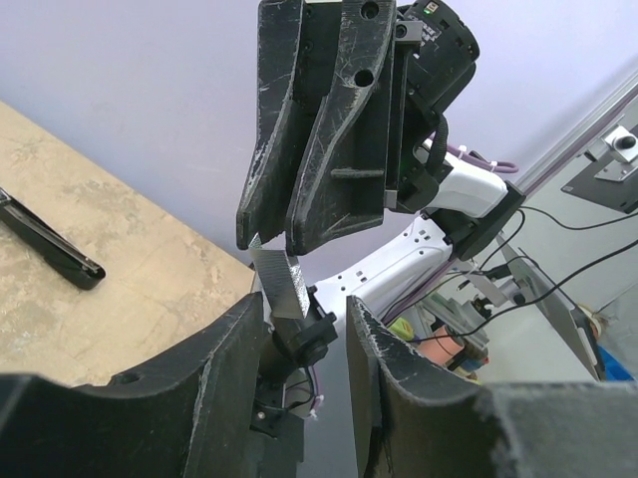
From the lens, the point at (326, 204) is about 0.139 metres away.
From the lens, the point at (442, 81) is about 0.251 metres away.
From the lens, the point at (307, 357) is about 0.496 metres away.
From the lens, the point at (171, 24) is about 0.614 metres away.
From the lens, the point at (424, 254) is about 0.523 metres away.
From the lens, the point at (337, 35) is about 0.173 metres away.
